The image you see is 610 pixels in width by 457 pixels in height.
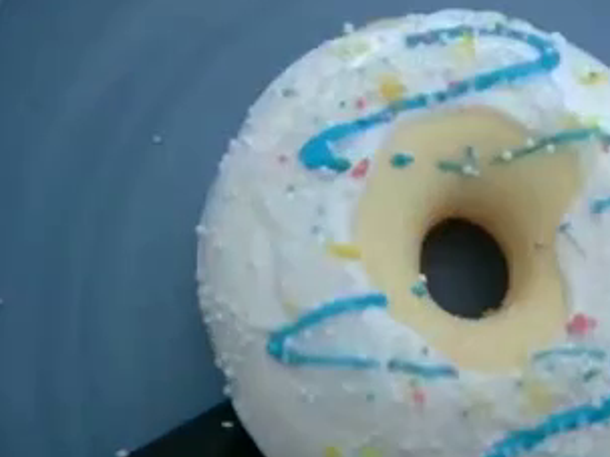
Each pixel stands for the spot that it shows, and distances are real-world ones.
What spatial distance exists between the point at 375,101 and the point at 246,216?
0.83 inches

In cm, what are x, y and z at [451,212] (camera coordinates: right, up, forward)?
(2.0, 0.2, 8.8)

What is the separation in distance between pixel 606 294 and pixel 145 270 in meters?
0.07

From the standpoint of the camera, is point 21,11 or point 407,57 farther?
point 21,11

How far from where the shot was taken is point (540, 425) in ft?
0.23

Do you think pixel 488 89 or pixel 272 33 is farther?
pixel 272 33

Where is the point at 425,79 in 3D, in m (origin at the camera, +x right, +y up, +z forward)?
(0.015, 0.018, 0.082)

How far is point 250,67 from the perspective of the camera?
0.406ft

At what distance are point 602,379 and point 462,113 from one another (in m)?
0.04

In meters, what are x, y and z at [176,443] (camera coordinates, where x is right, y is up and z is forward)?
(-0.016, -0.027, 0.083)

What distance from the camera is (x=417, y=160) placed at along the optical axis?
3.19 inches

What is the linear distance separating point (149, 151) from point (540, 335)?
0.07 meters

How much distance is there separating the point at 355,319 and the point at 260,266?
0.043 feet

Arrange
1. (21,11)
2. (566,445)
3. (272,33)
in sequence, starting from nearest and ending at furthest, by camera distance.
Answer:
(566,445)
(21,11)
(272,33)

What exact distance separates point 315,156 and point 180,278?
41 millimetres

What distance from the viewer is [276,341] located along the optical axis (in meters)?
0.08

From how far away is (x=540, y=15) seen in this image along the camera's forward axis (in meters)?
0.14

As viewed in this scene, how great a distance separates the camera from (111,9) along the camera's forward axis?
0.371ft

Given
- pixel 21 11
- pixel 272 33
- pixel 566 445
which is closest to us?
pixel 566 445

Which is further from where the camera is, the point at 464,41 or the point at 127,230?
the point at 127,230

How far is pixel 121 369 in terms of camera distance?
104 millimetres

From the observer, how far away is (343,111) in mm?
81

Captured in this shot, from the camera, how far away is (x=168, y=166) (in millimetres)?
115
